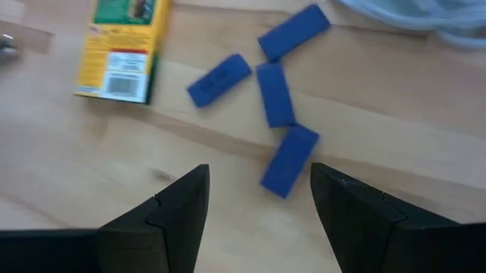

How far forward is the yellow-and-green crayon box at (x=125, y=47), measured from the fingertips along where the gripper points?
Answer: 12.8 cm
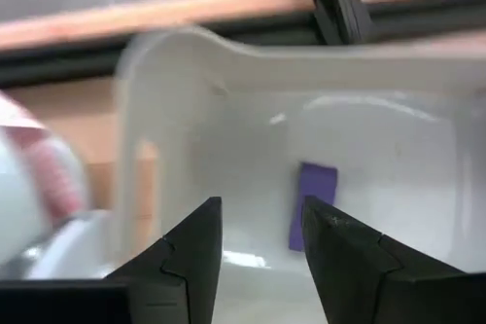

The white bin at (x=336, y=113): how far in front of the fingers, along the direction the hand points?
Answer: 8.0 cm
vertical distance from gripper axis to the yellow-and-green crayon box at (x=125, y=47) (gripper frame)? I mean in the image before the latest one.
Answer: 5.2 cm up
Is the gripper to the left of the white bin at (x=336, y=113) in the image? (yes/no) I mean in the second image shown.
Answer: yes
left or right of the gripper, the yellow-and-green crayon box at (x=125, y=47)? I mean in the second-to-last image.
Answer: left
